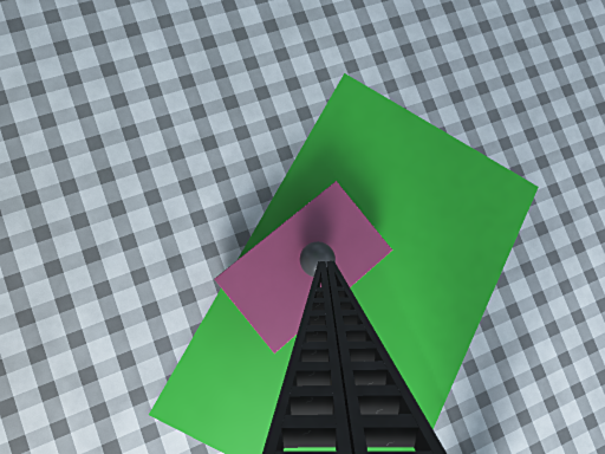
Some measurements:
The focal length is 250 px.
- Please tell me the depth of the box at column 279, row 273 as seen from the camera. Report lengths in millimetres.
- Looks like 310mm.
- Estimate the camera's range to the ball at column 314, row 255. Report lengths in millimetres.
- About 274mm.
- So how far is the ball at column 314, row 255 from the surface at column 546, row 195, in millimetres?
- ~423mm
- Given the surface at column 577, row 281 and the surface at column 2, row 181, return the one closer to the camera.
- The closer one is the surface at column 2, row 181.
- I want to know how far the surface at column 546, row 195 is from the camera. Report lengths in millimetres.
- 410mm.
